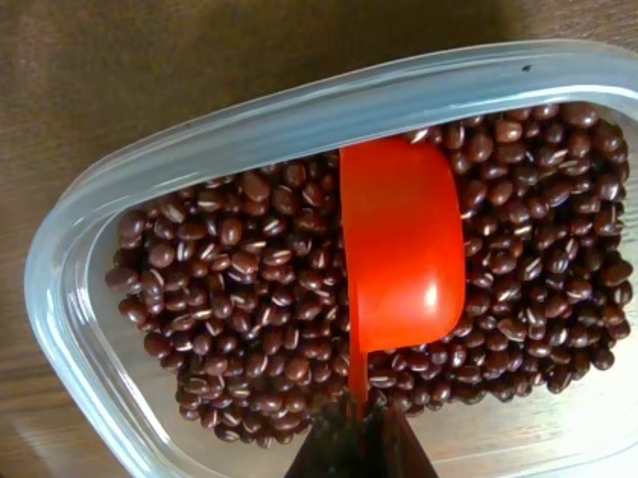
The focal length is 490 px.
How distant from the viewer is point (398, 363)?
14.6cm

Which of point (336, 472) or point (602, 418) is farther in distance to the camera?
point (602, 418)

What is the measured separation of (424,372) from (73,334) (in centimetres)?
9.5

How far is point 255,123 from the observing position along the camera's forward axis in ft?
0.323

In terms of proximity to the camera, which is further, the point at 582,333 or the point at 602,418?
the point at 602,418

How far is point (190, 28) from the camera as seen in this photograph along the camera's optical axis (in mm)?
159

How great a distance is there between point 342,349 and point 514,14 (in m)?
0.114

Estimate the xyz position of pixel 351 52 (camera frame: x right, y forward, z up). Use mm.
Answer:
(11, 156, 59)

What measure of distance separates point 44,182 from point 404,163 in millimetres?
138

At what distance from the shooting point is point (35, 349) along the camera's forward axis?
0.735 feet

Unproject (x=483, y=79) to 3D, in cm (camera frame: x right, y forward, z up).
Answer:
(3.0, 8.6, 2.8)

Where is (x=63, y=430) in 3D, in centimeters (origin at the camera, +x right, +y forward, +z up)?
(-12.1, 24.5, -9.1)

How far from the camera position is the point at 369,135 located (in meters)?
0.095

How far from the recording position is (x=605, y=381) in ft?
0.668

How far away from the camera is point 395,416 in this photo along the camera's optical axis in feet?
0.278

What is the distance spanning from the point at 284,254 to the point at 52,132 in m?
0.101

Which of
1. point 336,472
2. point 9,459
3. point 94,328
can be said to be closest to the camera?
point 336,472

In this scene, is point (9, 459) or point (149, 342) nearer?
point (149, 342)

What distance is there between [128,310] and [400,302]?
73 millimetres

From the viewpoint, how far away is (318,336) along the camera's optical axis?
0.147m

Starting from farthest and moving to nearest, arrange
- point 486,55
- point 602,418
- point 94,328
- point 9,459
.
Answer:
point 9,459, point 602,418, point 94,328, point 486,55

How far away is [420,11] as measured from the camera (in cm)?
14.9

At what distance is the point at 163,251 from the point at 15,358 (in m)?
0.142
